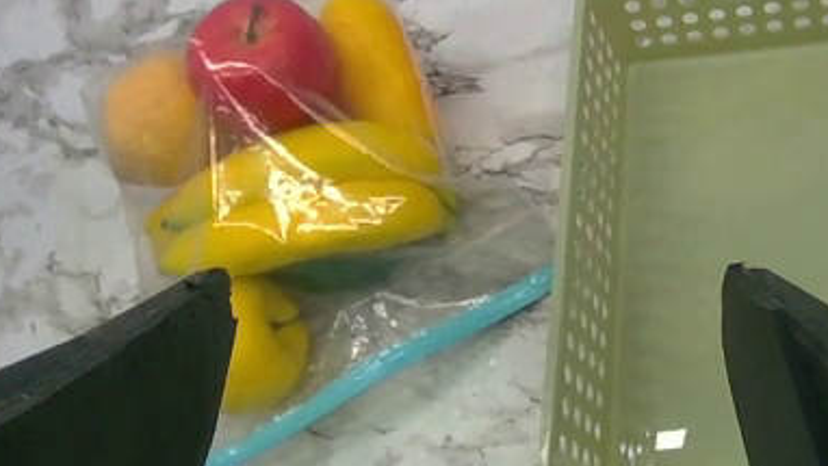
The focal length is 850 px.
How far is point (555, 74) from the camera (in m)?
0.536
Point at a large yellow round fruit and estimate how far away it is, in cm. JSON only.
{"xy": [152, 115], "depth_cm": 46.3}
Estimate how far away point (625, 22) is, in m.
0.481
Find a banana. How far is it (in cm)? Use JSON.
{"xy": [326, 219], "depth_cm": 43.1}
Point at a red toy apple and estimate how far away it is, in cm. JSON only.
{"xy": [263, 63], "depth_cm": 43.0}
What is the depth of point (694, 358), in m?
0.426
